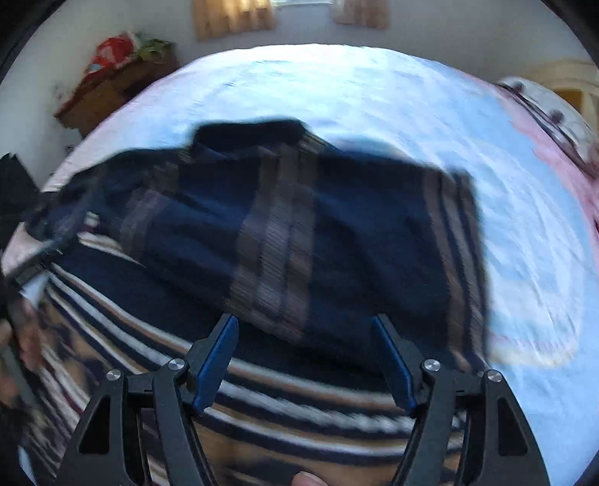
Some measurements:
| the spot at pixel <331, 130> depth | 256 millimetres |
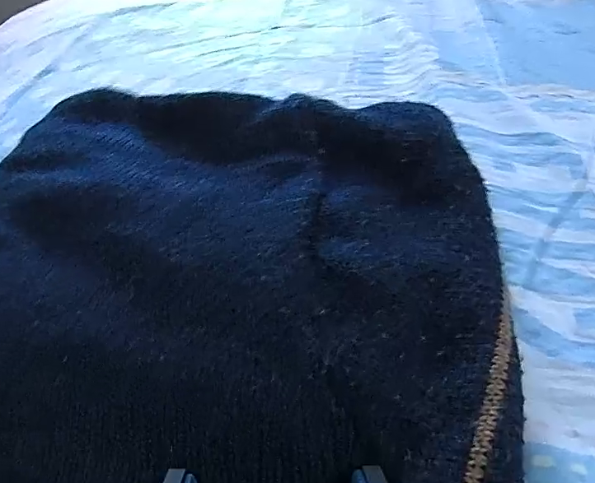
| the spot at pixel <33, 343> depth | 133 millimetres |
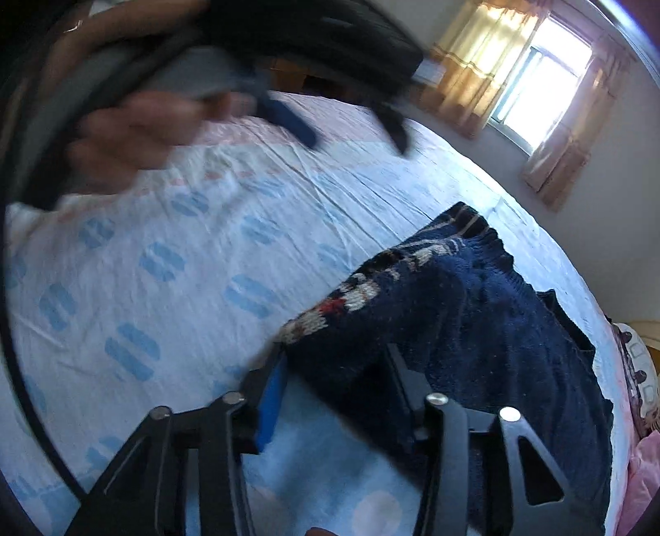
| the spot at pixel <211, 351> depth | 104 millimetres |
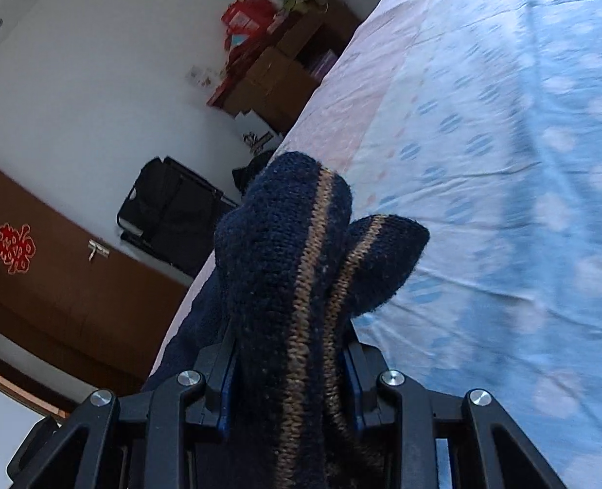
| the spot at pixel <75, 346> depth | 1549 millimetres |
